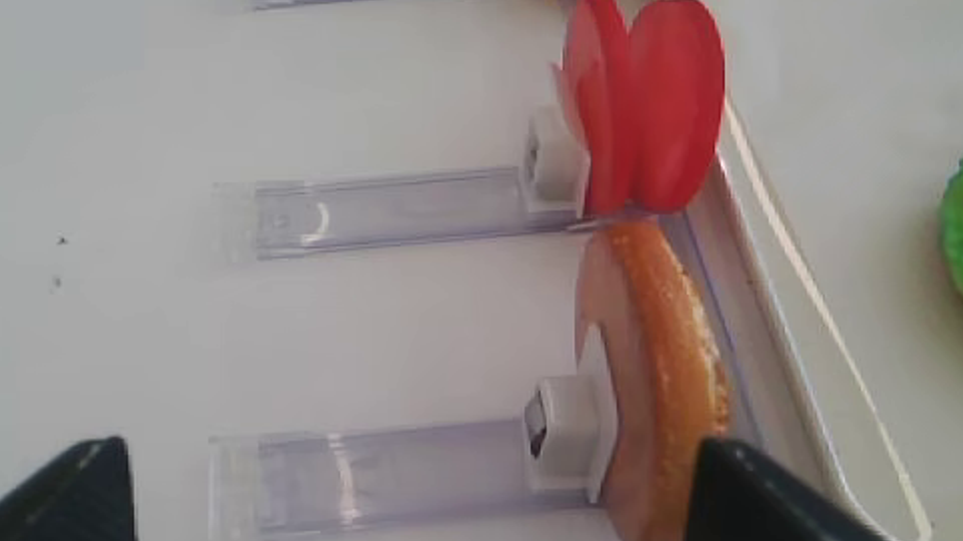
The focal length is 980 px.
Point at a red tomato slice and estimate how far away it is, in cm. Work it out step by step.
Position in the image: (677, 59)
Edge pixels: (639, 105), (721, 105)
Apparent size = 721 - 639 = 82 px
Physical size ~ 2.9 cm
Distance from the camera = focal length * physical size / apparent size = 980 * 2.9 / 82 = 34.7 cm
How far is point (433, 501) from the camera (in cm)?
32.5
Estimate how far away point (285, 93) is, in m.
0.439
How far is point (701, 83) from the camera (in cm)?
32.8
